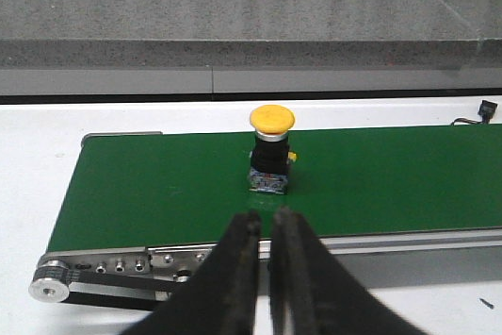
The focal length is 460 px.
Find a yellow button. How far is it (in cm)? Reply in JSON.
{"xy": [270, 119], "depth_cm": 38.7}
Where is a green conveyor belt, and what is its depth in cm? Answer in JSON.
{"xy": [143, 190], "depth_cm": 41.2}
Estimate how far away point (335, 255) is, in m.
0.43
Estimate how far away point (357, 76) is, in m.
0.68
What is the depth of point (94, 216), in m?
0.38
